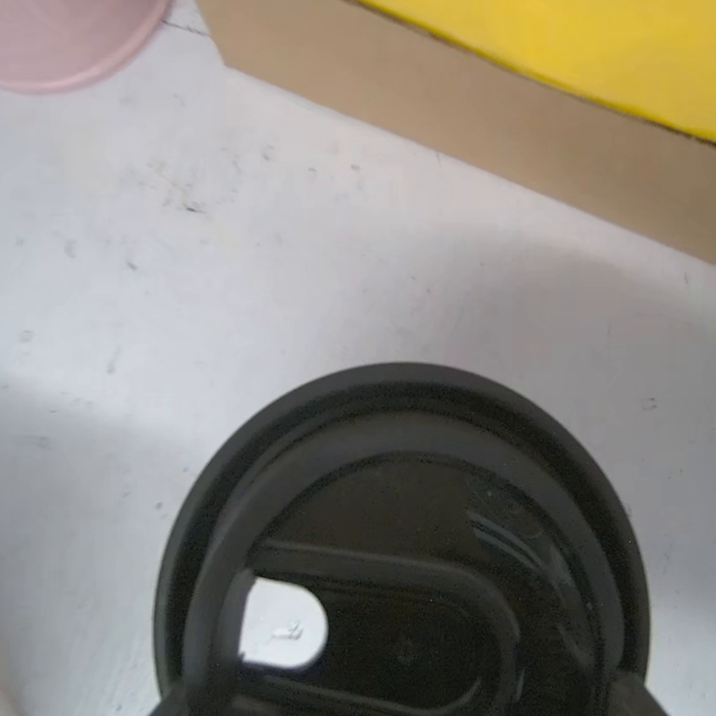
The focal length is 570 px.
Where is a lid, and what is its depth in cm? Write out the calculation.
Pixel: (405, 493)
Edge pixels: (155, 617), (647, 617)
Apparent size = 647 - 155 = 492 px
Actual size ~ 8.7 cm
Distance = focal length * actual size / apparent size = 570 * 8.7 / 492 = 10.1 cm
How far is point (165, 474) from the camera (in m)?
0.179
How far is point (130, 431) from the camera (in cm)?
18.1
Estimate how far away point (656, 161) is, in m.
0.146
